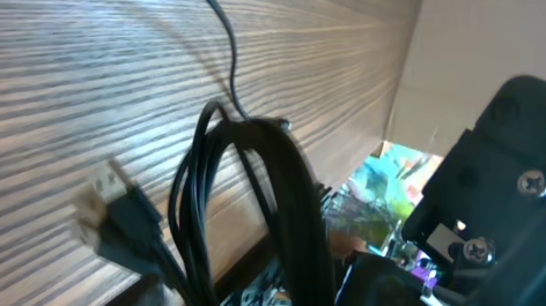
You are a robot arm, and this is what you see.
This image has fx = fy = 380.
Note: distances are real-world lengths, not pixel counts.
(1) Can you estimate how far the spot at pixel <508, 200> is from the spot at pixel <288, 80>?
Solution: I'd say 25.6 centimetres.
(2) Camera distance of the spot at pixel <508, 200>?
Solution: The depth is 11.1 centimetres.
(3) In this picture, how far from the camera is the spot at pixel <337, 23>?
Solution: Roughly 40.1 centimetres from the viewpoint.
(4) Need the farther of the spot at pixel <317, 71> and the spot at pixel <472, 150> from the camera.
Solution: The spot at pixel <317, 71> is deeper.
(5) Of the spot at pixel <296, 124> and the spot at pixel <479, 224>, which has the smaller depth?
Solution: The spot at pixel <479, 224>, I think.
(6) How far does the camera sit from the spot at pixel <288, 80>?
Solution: About 34.6 centimetres.
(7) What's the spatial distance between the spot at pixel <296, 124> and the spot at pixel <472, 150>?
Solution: They're about 28.0 centimetres apart.
